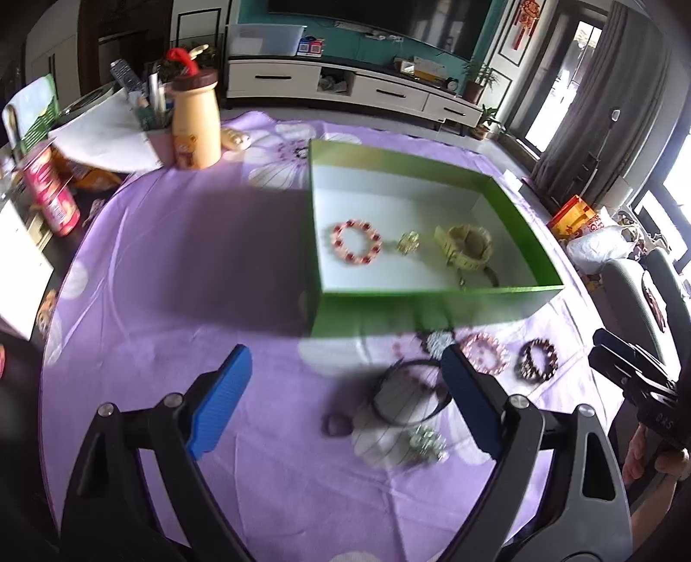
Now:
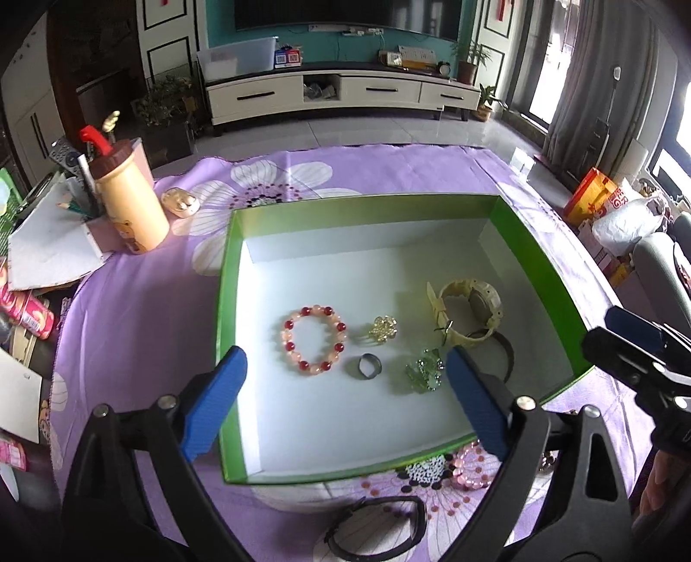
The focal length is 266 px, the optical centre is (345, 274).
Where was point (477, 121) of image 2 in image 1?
[474, 138]
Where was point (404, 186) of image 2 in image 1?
hidden
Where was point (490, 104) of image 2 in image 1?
[489, 125]
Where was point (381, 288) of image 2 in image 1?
[402, 222]
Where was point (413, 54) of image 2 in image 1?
[426, 66]
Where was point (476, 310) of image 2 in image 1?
[471, 248]
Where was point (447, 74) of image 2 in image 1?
[454, 90]
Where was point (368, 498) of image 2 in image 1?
[400, 367]
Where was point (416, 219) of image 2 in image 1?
[431, 180]
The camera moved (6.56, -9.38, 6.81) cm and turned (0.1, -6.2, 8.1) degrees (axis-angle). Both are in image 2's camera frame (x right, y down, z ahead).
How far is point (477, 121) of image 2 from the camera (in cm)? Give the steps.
Same point in image 1: (474, 138)
Lens distortion: too large to triangulate
Depth ≈ 199.8 cm
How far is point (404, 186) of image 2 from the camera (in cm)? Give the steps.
Same point in image 1: hidden, so can't triangulate
Depth ≈ 37.6 cm
